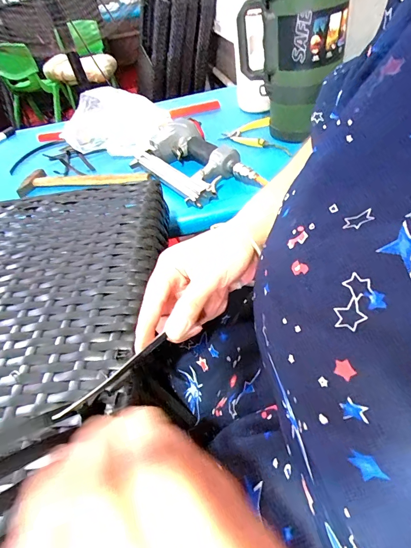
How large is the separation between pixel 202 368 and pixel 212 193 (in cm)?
33.7

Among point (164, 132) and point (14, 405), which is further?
point (164, 132)

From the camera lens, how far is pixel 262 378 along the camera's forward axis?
0.812 feet

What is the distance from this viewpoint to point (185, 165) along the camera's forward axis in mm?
708

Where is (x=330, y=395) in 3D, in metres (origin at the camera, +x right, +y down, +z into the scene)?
(0.050, 0.048, 0.131)

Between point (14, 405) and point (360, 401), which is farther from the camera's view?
point (14, 405)

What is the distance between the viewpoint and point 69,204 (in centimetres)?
44.4

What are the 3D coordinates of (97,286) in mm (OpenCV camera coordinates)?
(-108, 13, 331)

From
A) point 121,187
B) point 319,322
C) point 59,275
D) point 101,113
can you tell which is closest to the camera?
point 319,322

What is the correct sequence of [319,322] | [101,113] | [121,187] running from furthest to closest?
[101,113] → [121,187] → [319,322]

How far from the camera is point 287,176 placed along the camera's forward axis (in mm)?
323

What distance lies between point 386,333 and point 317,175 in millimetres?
104

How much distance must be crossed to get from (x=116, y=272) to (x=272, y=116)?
0.540 metres

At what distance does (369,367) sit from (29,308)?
0.311m

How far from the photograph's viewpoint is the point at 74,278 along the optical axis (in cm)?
34.5

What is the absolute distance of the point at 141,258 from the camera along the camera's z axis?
35.4 cm

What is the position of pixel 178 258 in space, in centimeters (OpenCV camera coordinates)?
(-2.3, -1.4, 28.6)

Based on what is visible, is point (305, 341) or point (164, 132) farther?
point (164, 132)

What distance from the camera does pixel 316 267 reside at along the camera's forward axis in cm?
16.5

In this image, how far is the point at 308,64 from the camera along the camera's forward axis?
0.597 m

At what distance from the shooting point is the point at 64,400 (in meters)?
0.255

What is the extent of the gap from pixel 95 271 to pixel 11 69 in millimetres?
2676

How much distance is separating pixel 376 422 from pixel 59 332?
10.52 inches
